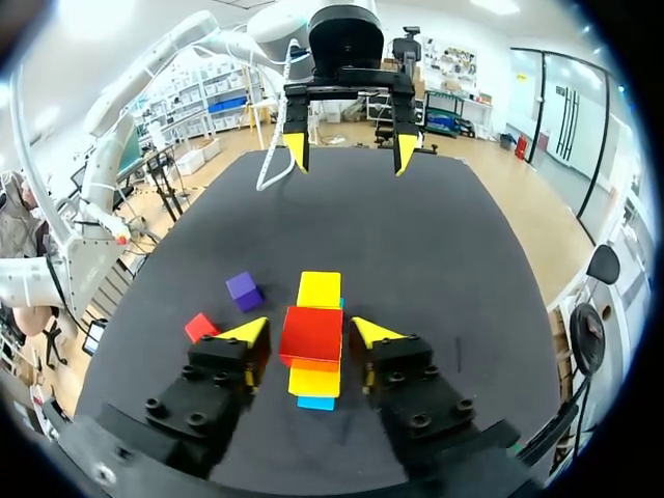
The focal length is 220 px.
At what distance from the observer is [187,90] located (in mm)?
3165

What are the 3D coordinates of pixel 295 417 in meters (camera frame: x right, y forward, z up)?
(-0.022, 0.155, -0.163)

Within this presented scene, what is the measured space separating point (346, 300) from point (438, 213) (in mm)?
236

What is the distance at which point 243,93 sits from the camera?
3.33m

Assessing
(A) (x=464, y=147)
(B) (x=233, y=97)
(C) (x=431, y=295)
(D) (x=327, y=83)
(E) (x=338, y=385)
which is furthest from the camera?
(B) (x=233, y=97)

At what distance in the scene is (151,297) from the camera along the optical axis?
26.0 centimetres

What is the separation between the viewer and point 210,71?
291.6 centimetres

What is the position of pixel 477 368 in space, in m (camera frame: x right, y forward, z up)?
(0.171, 0.159, -0.136)

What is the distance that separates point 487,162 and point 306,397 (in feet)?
10.59

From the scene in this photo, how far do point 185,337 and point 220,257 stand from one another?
134mm

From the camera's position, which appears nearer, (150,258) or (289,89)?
(289,89)

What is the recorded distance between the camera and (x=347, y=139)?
269.5 cm

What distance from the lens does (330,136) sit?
284.8 centimetres

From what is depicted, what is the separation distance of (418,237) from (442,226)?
5.6cm

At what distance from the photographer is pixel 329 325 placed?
4.21 inches

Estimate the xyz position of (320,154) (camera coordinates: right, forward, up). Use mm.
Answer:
(4, 548, 233)

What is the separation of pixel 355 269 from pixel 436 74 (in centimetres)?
416.6

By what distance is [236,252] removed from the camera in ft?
1.04

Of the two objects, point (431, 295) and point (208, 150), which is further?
point (208, 150)

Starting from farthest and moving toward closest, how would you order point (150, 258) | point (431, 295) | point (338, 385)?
1. point (150, 258)
2. point (431, 295)
3. point (338, 385)

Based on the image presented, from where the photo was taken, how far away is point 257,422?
0.15 meters

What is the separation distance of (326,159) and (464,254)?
39.0 centimetres

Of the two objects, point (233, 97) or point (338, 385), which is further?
point (233, 97)
